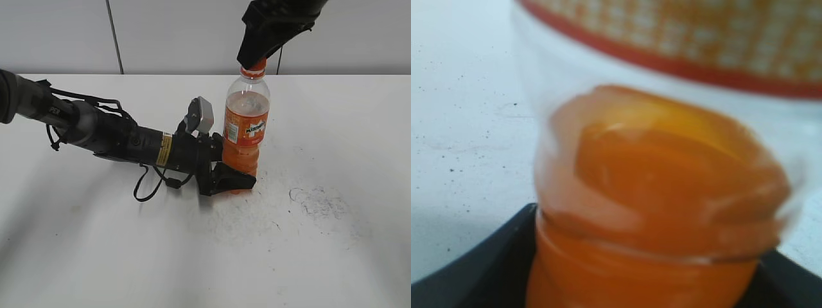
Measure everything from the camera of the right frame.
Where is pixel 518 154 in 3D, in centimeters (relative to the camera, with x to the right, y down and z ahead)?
(-7.0, 0.6, 22.1)

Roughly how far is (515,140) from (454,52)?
0.441 ft

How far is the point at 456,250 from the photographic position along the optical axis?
0.163m

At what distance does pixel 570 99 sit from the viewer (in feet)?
0.869

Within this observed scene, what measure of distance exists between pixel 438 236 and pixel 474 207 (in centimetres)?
2.3

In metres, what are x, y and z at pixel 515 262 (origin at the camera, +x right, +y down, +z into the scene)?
(-0.028, 0.032, 0.085)

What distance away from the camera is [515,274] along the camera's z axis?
0.086 meters

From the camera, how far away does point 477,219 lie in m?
0.178

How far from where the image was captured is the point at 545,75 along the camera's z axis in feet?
0.947

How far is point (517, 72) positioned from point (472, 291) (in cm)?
26.2

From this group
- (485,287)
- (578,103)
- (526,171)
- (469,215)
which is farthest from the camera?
(578,103)

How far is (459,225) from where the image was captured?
0.569 ft

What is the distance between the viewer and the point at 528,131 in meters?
0.241

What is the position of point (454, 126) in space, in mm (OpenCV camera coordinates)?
(-118, -14, 229)

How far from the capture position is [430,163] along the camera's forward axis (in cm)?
20.1

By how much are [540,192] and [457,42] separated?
209mm

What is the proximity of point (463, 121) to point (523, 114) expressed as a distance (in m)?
0.043

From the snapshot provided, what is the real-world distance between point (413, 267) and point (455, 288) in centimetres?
11.4

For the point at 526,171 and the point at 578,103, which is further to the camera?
the point at 578,103

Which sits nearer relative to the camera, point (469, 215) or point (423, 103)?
point (469, 215)

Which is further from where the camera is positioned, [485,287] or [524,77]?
[524,77]

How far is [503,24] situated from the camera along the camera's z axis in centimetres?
36.7

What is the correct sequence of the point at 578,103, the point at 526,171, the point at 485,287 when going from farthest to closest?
the point at 578,103, the point at 526,171, the point at 485,287
